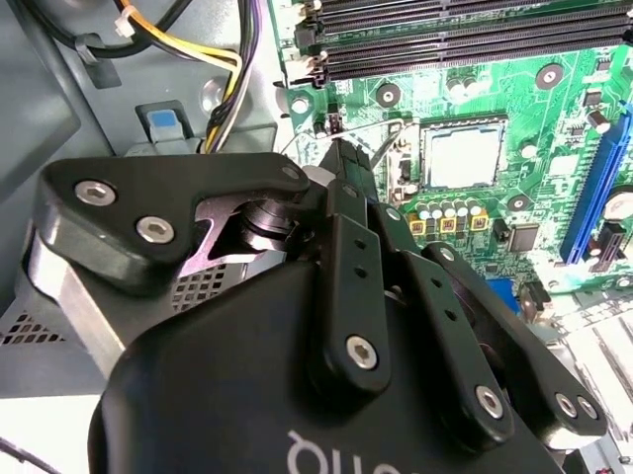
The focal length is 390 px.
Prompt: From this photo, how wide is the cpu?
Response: 0.040 m.

